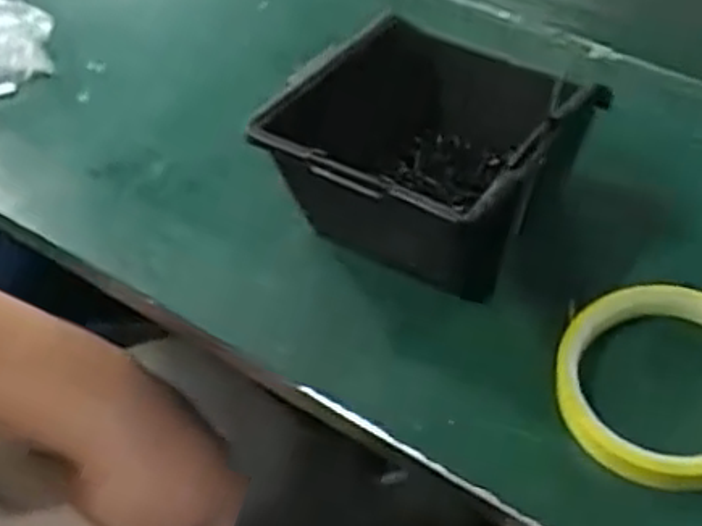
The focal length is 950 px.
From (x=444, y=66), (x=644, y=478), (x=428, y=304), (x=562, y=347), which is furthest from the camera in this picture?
(x=444, y=66)

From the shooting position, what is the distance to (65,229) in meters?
0.481

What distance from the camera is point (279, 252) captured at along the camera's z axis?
0.450m

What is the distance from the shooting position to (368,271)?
0.439 meters

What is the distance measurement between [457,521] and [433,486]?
37mm

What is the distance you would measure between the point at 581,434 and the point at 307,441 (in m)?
0.446

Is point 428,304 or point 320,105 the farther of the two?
point 320,105

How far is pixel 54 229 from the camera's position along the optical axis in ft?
1.582

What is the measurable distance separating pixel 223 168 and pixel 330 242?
0.075 meters

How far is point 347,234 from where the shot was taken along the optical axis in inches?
17.71

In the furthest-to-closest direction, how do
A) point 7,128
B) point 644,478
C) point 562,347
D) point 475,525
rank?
point 475,525, point 7,128, point 562,347, point 644,478

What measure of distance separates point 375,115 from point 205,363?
0.258 meters

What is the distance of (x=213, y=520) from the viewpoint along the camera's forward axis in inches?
20.19

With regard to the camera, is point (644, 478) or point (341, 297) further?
point (341, 297)

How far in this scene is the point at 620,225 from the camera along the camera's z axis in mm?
433

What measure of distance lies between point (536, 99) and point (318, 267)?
135mm

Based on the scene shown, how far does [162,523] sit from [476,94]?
0.864ft

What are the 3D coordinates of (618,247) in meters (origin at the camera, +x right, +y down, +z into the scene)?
(0.122, -0.007, 0.421)

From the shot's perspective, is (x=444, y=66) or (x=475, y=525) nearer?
(x=444, y=66)

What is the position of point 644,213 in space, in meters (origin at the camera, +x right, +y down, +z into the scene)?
(0.138, -0.024, 0.434)

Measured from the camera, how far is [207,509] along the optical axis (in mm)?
496

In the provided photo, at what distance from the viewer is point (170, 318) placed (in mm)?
441

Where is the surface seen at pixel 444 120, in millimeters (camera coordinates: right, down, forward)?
(48, -73, 485)
